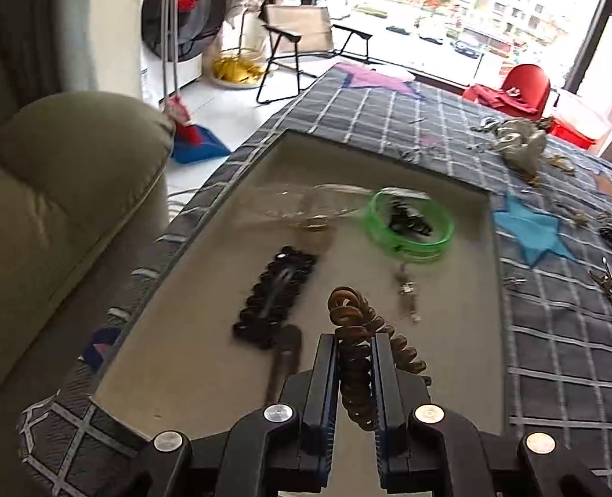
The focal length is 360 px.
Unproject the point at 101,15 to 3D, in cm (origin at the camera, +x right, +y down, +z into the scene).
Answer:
(-58.3, -62.0, 70.4)

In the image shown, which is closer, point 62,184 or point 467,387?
point 467,387

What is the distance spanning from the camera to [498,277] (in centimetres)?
22.9

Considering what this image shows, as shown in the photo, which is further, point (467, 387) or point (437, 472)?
point (467, 387)

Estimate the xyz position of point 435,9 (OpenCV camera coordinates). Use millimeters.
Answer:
(718, -1441, 1691)

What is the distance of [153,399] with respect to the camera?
17.5cm

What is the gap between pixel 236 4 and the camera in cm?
150.0

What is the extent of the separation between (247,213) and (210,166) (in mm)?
1096

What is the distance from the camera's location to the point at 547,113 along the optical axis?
64.24 inches

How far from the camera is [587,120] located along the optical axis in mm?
1480

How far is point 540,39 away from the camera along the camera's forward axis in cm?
156.2

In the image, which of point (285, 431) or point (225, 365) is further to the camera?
point (225, 365)

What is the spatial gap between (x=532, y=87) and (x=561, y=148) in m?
1.32

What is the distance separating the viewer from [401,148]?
1.340ft

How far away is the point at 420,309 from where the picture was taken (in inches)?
9.42

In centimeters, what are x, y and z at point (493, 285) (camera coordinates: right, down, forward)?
(13.6, 2.7, 23.5)

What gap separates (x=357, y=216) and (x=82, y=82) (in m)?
0.80

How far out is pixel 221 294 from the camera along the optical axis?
0.23 meters

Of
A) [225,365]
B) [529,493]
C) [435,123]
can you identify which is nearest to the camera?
[529,493]

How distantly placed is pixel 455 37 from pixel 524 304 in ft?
7.02

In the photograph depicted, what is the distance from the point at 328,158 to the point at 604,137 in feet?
7.14

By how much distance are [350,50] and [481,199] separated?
1686 millimetres

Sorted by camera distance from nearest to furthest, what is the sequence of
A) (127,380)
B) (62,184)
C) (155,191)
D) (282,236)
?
(127,380) < (282,236) < (62,184) < (155,191)
